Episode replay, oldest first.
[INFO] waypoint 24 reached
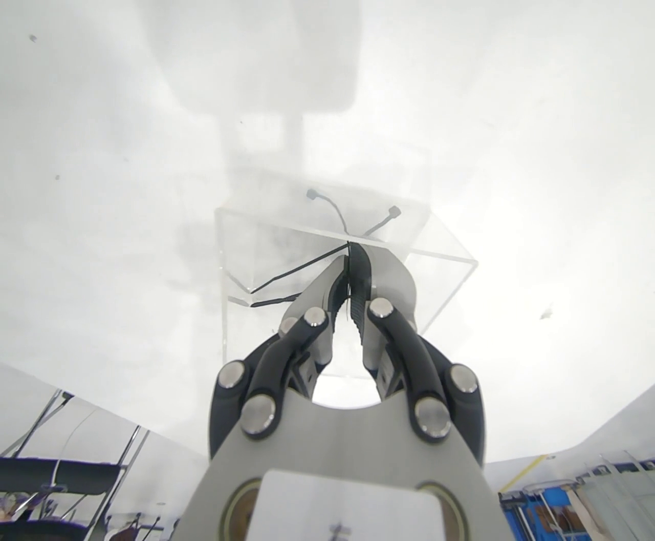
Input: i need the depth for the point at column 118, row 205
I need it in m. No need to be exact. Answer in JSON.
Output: {"value_m": 0.11}
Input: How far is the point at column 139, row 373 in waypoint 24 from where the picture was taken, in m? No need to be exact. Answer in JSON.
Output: {"value_m": 0.19}
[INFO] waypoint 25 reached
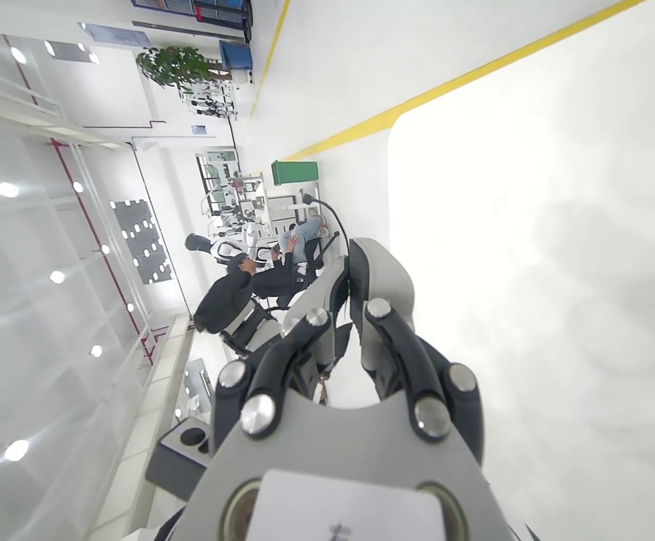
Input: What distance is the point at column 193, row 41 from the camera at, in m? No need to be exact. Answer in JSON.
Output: {"value_m": 3.60}
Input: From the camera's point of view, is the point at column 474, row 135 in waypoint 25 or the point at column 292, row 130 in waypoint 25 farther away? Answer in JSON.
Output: {"value": "point at column 292, row 130 in waypoint 25"}
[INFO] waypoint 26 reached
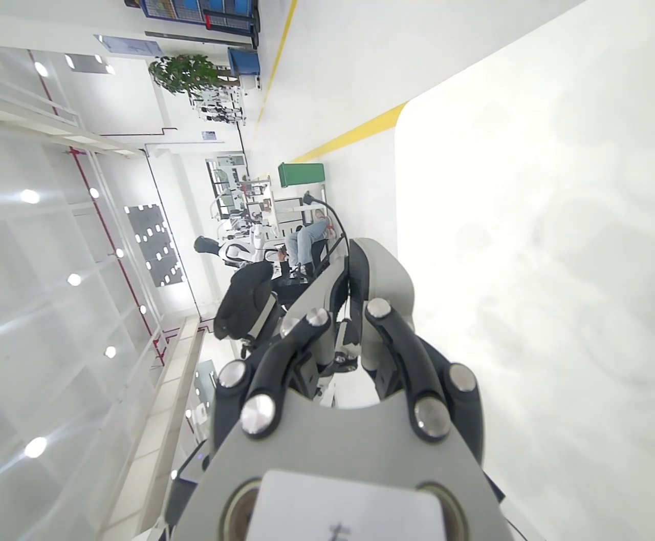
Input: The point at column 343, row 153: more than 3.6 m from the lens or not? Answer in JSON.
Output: {"value": false}
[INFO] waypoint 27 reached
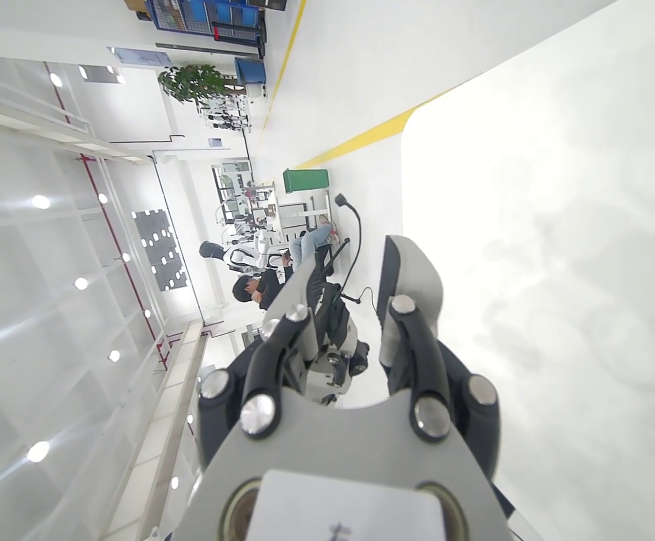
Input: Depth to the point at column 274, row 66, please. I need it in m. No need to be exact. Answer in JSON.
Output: {"value_m": 3.76}
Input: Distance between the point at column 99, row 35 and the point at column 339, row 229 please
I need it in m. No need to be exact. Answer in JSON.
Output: {"value_m": 4.31}
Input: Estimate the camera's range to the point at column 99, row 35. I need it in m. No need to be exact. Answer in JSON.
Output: {"value_m": 3.09}
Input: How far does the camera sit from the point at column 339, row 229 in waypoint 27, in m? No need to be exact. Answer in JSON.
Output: {"value_m": 2.69}
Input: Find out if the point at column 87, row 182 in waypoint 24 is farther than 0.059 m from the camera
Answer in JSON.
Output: {"value": true}
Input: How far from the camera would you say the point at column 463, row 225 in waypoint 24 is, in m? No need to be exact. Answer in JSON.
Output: {"value_m": 0.13}
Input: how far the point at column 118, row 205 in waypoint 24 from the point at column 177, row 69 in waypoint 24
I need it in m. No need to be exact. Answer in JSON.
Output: {"value_m": 0.07}
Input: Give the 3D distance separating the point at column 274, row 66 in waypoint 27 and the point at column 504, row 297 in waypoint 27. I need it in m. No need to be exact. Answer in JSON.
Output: {"value_m": 4.88}
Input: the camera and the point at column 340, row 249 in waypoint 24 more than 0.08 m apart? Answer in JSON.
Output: {"value": true}
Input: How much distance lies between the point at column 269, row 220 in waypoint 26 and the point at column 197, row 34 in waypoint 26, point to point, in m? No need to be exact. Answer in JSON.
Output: {"value_m": 3.42}
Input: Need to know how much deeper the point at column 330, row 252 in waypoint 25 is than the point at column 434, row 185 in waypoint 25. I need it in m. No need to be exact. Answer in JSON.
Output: {"value_m": 2.45}
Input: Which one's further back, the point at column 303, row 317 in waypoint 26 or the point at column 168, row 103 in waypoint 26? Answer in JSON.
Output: {"value": "point at column 168, row 103 in waypoint 26"}
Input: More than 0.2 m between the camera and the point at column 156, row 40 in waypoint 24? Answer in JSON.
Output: {"value": false}
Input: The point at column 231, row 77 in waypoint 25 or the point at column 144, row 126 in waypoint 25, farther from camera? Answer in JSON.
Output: {"value": "point at column 144, row 126 in waypoint 25"}
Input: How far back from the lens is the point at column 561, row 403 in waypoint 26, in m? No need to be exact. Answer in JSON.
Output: {"value_m": 0.25}
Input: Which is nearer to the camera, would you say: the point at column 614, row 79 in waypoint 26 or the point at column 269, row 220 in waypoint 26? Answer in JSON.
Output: {"value": "point at column 614, row 79 in waypoint 26"}
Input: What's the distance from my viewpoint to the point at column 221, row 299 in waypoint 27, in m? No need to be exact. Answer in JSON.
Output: {"value_m": 6.66}
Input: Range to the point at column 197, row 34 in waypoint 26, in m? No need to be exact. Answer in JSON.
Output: {"value_m": 3.51}
